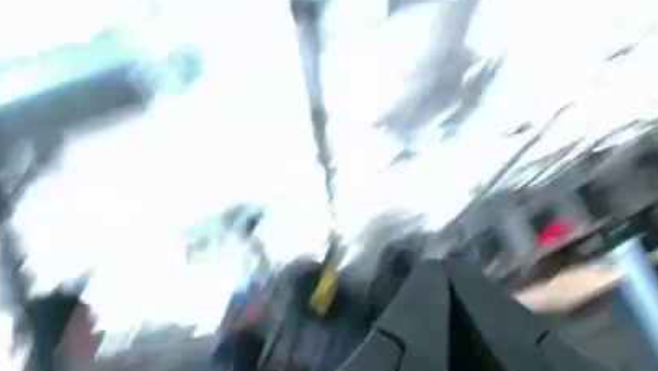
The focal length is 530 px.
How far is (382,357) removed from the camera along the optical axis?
6.7 cm

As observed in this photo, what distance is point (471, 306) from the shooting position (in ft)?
0.269

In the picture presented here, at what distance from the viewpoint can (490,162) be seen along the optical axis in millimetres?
3268

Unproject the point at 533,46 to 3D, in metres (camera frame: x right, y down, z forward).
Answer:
(1.155, -0.786, 2.890)

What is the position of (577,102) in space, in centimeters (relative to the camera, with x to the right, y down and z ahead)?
(148.5, -50.2, 301.1)

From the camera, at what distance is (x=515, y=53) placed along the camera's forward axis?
2.907 meters

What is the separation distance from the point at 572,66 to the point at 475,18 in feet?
2.271

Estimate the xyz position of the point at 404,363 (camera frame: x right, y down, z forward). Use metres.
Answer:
(0.009, 0.022, 0.065)

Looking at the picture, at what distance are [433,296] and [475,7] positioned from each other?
2.911 m

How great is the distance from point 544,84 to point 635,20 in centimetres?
61.3

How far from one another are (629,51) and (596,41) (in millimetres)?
222

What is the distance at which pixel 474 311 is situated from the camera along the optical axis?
0.081 meters

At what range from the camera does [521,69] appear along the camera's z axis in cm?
295.8

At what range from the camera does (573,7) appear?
9.163 feet

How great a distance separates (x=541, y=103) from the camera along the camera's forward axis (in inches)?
120.70

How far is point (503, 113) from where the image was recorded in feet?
10.165
